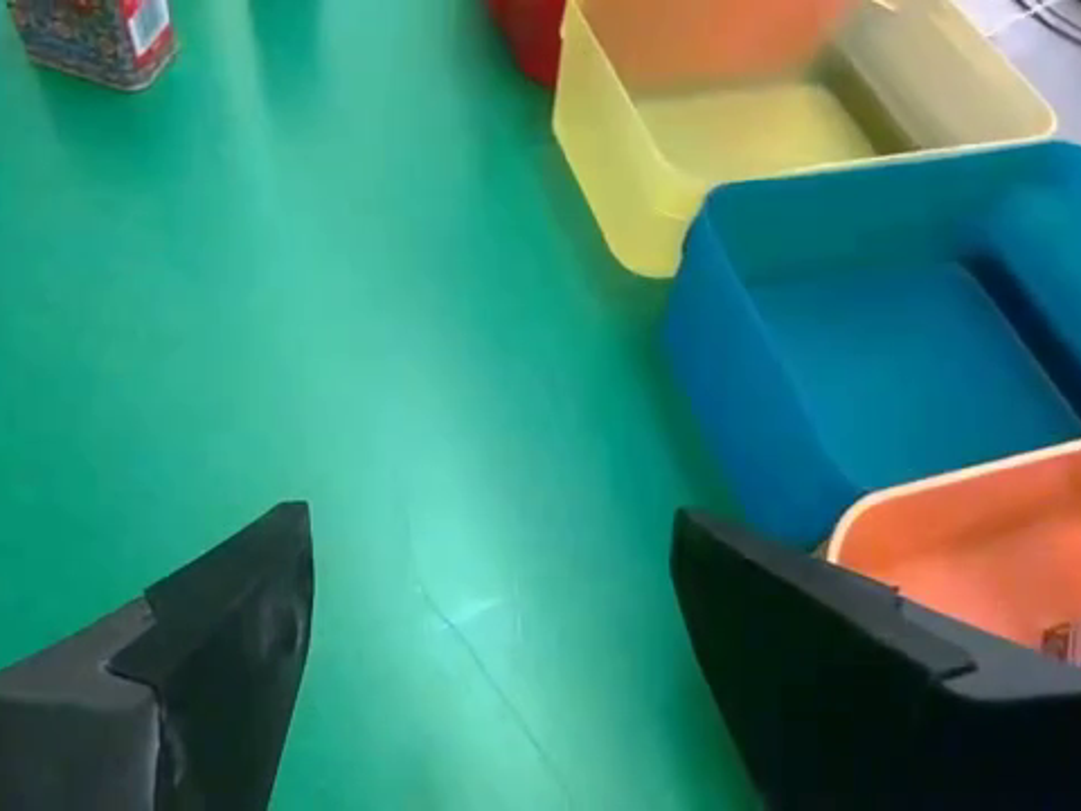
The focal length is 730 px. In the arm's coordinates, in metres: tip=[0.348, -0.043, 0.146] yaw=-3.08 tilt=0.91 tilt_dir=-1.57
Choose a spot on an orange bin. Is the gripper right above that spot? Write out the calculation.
Orange bin: pixel (1003, 541)
Going straight down, the gripper lands at: (426, 704)
Error right in the image: about 0.218 m
Error up in the image: about 0.061 m
Image right, in the arm's axes = (cos(yaw), sin(yaw)) = (cos(-3.08), sin(-3.08)) = (-0.998, -0.062)
Image up, in the arm's axes = (-sin(yaw), cos(yaw)) = (0.062, -0.998)
Move = error right * image right + error up * image up = 0.218 * (-0.998, -0.062) + 0.061 * (0.062, -0.998) = (-0.214, -0.074) m
New position = tip + move = (0.348, -0.043) + (-0.214, -0.074) = (0.134, -0.117) m
Distance to move = sqrt((-0.214)^2 + (-0.074)^2) = 0.226 m
Lined up (within 0.02 m)? 0.226 >= 0.02, so no
